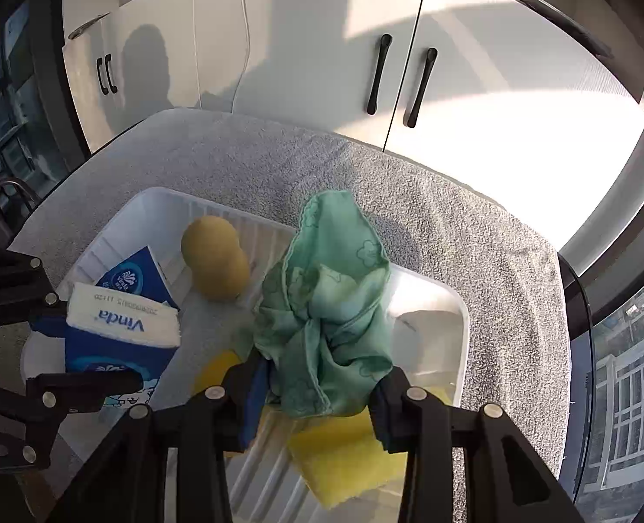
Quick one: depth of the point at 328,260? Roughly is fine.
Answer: 12 centimeters
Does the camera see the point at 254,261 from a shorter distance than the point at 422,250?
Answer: yes
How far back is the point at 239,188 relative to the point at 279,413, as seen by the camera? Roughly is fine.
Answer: 11 centimeters
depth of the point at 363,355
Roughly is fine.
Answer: 9 centimeters
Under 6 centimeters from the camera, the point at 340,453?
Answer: no
